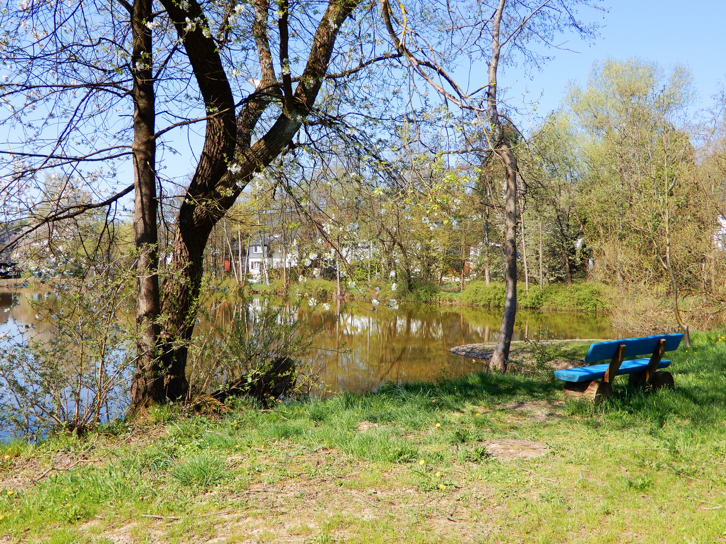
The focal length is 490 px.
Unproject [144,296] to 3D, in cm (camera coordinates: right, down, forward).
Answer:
(-234, 27, 528)

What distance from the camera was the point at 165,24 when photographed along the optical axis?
569cm

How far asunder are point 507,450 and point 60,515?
127 inches

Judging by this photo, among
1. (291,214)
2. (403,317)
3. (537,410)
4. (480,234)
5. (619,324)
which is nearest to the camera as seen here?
(537,410)

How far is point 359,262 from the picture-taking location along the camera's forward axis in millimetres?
5688

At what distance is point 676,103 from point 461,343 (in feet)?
48.7

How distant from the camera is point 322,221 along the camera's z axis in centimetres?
626

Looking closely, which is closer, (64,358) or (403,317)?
(64,358)

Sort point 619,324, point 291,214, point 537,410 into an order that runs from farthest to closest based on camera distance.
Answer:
point 619,324
point 291,214
point 537,410

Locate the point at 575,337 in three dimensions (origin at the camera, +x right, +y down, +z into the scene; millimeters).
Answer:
(7498, 2321, 17406)

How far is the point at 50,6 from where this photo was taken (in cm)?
539

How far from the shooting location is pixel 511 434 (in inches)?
176

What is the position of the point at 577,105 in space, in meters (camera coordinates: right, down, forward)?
(12.66, -9.87, 29.12)

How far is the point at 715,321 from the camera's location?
40.5 feet

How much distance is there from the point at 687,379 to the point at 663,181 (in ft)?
27.5

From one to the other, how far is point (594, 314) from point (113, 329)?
25339 millimetres

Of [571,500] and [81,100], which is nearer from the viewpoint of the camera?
[571,500]

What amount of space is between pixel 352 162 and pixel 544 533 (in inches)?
175

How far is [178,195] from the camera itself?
5.58m

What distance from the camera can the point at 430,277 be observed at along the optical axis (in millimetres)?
32062

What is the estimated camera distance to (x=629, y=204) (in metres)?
15.3

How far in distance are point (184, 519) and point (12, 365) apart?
2695 mm

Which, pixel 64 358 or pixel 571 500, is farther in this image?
pixel 64 358
